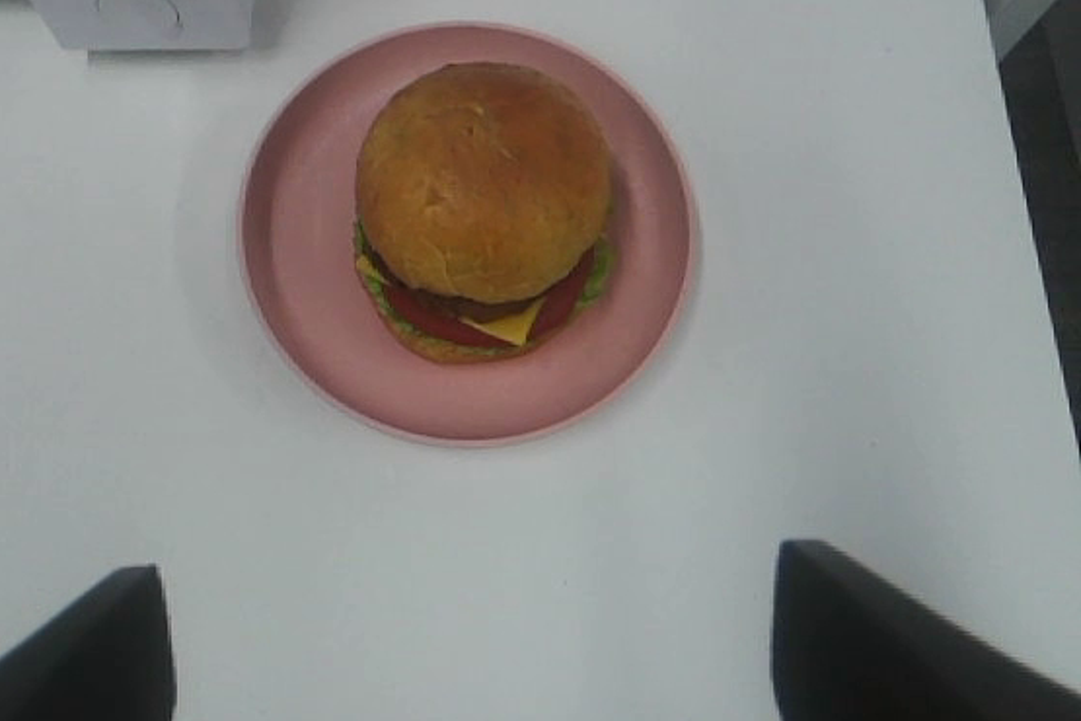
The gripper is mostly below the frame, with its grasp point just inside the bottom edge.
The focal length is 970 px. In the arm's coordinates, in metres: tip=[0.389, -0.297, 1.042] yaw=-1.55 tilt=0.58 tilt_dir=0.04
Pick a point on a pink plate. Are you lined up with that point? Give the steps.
Pink plate: pixel (302, 304)
Going straight down, the gripper lands at: (459, 610)
Error right in the image ≈ -0.072 m
Error up in the image ≈ 0.135 m
Image right, in the arm's axes = (cos(yaw), sin(yaw)) = (cos(-1.55), sin(-1.55)) = (0.021, -1.000)
Image up, in the arm's axes = (-sin(yaw), cos(yaw)) = (1.000, 0.021)
Move = error right * image right + error up * image up = -0.072 * (0.021, -1.000) + 0.135 * (1.000, 0.021) = (0.133, 0.075) m
Target = tip + move = (0.389, -0.297) + (0.133, 0.075) = (0.522, -0.222) m
Distance to move = sqrt(0.133^2 + 0.075^2) = 0.153 m
Lined up (within 0.02 m)? 0.153 >= 0.02, so no
